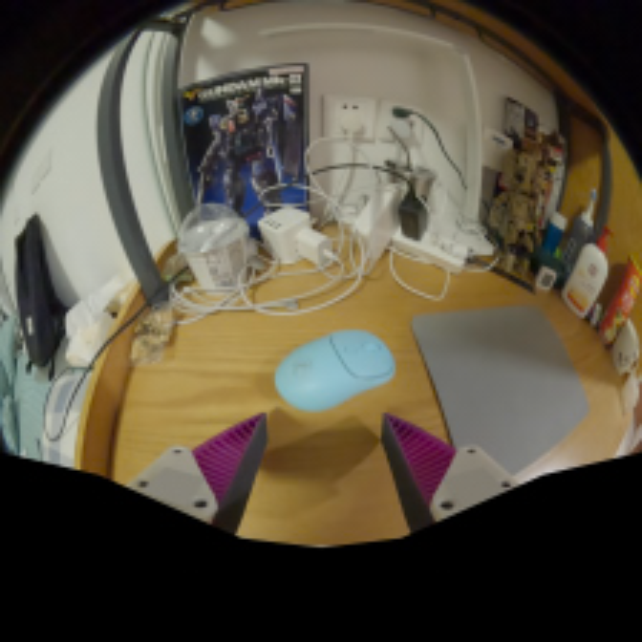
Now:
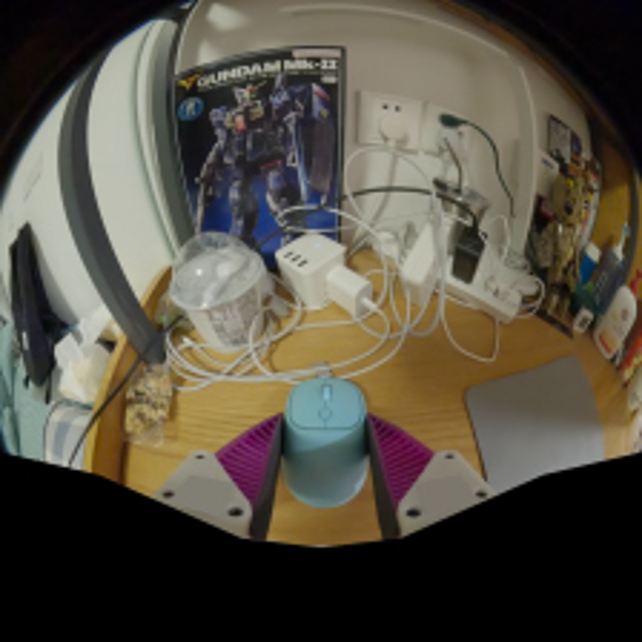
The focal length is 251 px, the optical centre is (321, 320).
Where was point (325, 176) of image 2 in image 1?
[295, 162]
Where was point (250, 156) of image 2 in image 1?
[239, 150]
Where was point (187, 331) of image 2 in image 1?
[188, 283]
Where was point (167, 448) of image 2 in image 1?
[165, 366]
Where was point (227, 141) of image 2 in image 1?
[222, 140]
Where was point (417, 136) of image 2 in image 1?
[372, 128]
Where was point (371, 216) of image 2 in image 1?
[337, 197]
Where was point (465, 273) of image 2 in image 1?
[412, 232]
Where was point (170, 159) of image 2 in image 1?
[176, 154]
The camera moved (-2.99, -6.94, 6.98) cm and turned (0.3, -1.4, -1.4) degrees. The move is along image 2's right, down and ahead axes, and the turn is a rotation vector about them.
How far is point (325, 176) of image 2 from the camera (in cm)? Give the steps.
Same point in image 1: (295, 162)
Lens distortion: too large to triangulate
Depth ≈ 24.6 cm
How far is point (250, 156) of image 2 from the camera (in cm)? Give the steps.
Same point in image 1: (239, 150)
Lens distortion: too large to triangulate
Depth ≈ 22.0 cm
